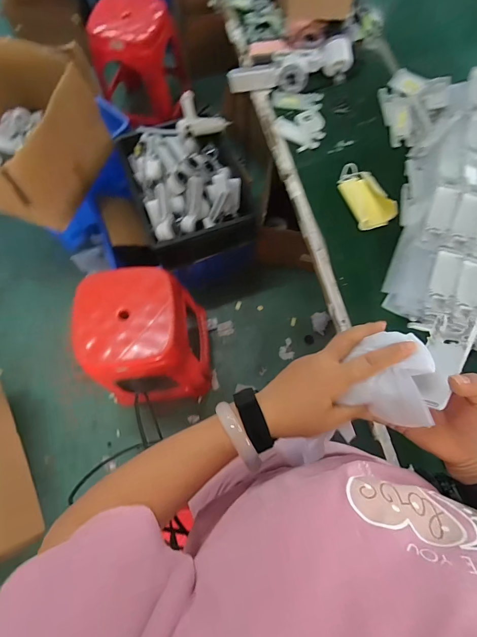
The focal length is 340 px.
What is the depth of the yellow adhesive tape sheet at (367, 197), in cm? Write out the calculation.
Endpoints: (349, 163), (383, 226)
Actual span ≈ 14.0 cm
Apparent span = √((383 − 349)² + (226 − 163)²) = 72 px
Depth = focal length × actual span / apparent span = 340 × 14.0 / 72 = 66.1 cm
